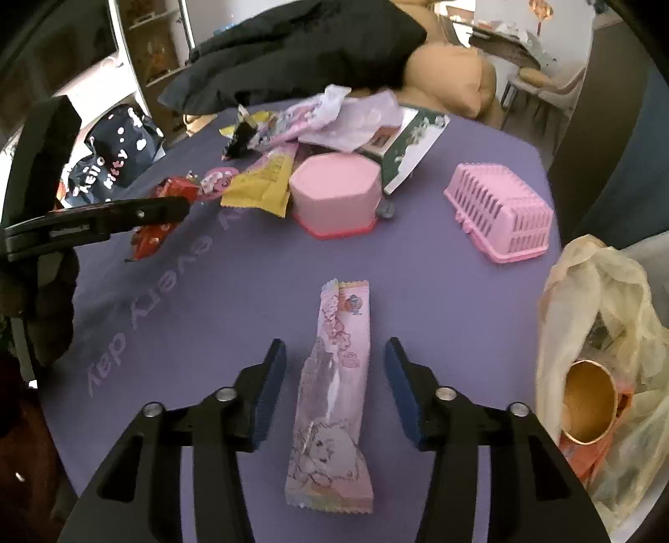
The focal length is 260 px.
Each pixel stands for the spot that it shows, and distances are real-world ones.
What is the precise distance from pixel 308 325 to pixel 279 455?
2.82 inches

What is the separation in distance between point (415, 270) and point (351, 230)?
5.0 centimetres

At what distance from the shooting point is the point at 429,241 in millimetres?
166

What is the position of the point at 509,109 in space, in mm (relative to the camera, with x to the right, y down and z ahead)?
(1605, -1585, 1572)

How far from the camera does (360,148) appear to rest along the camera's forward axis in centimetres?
17.4

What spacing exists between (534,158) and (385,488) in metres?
0.372

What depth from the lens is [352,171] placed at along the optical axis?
16.3 centimetres

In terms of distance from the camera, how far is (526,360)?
0.366 feet

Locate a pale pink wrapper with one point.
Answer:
(334, 397)

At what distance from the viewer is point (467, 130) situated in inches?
10.24

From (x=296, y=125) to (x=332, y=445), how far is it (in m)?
0.241

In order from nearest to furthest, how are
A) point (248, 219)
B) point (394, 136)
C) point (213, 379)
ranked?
point (213, 379) → point (394, 136) → point (248, 219)

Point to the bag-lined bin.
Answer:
[601,333]

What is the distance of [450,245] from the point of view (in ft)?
0.531

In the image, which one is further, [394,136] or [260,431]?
[394,136]

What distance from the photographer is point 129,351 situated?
5.40 inches

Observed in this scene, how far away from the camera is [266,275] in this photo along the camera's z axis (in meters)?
0.162

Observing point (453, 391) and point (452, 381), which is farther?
point (452, 381)

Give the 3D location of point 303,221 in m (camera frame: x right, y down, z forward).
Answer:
(-0.022, -0.042, 0.177)
